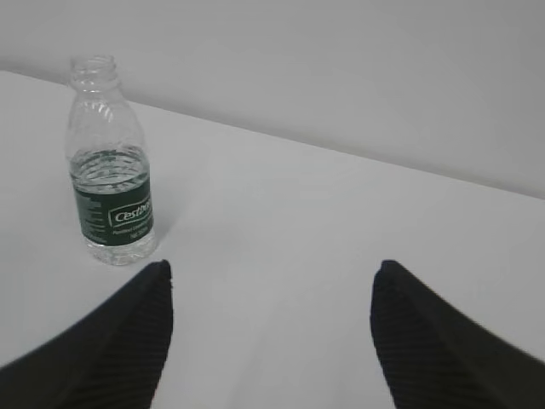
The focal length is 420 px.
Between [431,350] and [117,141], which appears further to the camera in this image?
[117,141]

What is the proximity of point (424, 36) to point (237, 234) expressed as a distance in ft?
0.989

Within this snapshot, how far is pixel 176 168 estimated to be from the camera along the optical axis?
0.493m

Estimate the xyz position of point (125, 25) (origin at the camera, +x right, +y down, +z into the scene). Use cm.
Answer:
(-20.6, -22.6, 58.2)

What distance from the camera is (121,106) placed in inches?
12.29

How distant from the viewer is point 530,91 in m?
0.464

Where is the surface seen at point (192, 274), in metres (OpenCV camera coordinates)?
(-0.071, 0.074, 0.362)

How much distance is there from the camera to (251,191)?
0.468m

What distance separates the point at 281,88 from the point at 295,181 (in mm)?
143

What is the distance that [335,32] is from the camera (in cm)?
49.6

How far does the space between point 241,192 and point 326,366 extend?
0.216 metres

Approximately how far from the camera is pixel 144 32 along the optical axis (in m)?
0.580

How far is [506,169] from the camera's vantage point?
52.1 cm

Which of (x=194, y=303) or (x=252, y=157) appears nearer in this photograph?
(x=194, y=303)

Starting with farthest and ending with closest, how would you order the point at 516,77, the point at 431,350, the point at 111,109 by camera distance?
the point at 516,77 → the point at 111,109 → the point at 431,350

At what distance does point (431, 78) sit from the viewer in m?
0.491

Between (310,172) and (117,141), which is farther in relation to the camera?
(310,172)

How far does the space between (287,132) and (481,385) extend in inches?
21.16

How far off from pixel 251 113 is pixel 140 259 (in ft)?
0.970

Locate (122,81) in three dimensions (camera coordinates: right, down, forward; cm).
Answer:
(-23.1, -16.3, 63.7)

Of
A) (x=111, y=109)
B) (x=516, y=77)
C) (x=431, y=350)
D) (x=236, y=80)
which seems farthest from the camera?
(x=236, y=80)

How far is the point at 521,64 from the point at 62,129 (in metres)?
0.549

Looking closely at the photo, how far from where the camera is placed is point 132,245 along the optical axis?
1.158ft
